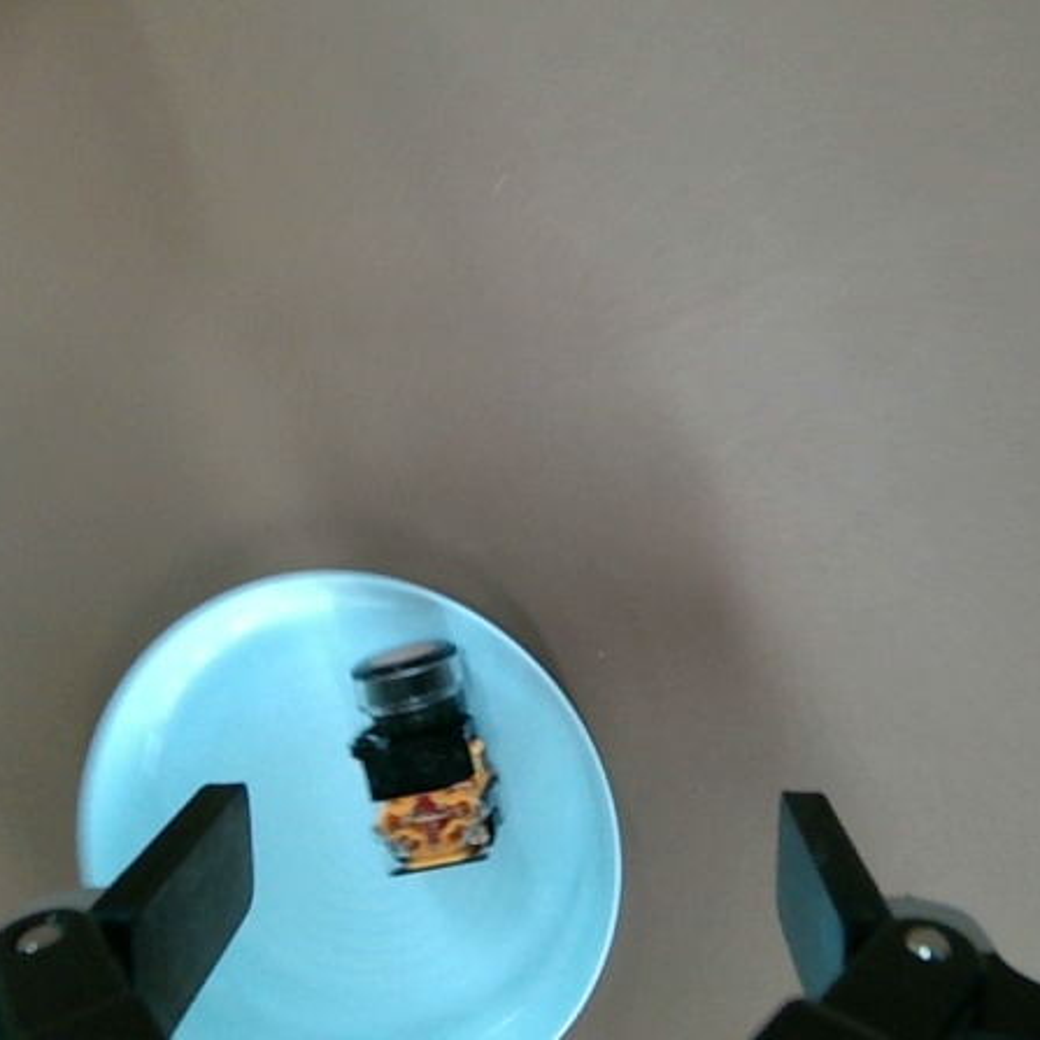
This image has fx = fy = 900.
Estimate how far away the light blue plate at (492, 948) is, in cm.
30.4
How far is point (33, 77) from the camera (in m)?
0.32
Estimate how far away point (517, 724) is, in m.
0.30
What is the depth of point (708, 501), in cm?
29.5
